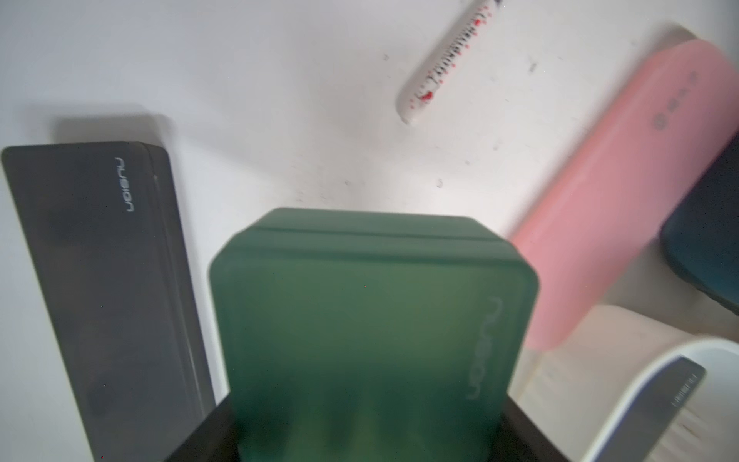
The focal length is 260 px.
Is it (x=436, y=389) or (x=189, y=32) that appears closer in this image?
(x=436, y=389)

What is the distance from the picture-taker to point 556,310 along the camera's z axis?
0.192 m

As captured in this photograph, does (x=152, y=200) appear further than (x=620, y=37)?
No

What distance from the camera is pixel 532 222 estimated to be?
0.605 ft

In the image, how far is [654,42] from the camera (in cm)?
17.6

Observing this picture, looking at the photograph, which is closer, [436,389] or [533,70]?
[436,389]

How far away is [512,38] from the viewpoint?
16.7cm

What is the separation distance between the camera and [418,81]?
162 mm

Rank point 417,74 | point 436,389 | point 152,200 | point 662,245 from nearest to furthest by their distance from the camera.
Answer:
point 436,389
point 152,200
point 417,74
point 662,245

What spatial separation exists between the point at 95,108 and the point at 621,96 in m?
0.338

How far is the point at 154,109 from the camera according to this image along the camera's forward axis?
157 millimetres

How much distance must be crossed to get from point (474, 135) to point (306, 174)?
0.381ft

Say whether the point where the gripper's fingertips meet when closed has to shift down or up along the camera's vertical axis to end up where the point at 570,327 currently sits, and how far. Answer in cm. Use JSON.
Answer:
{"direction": "down", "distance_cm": 2.2}

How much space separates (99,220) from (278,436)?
156mm

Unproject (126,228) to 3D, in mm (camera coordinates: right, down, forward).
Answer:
(-132, 2, 144)

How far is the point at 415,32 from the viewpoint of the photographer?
162 mm

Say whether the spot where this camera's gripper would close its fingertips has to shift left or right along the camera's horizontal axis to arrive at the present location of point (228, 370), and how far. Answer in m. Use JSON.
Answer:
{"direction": "left", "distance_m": 0.030}

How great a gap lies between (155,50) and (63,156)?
73 millimetres

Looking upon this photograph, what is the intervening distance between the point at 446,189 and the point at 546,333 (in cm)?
12.9

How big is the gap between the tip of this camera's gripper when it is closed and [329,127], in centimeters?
13.3

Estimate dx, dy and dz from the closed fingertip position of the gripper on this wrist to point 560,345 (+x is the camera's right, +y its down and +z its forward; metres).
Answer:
(0.151, 0.036, 0.105)

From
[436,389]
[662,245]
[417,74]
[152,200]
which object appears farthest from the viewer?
[662,245]

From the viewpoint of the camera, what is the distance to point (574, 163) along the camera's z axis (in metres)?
0.180

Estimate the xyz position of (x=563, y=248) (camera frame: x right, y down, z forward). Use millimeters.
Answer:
(140, 15, 182)

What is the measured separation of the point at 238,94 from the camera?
15.9 centimetres

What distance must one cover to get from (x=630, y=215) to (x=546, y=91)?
0.331 feet

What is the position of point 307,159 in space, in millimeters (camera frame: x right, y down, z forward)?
(-38, -40, 170)
